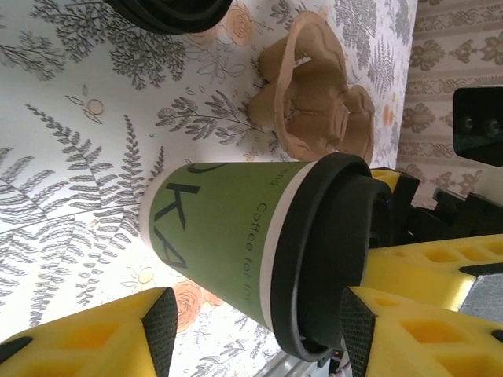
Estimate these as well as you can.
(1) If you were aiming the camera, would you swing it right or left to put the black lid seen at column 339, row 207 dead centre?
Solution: right
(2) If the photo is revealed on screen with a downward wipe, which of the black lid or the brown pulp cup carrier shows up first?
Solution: the brown pulp cup carrier
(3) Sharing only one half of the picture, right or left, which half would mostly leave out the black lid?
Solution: left
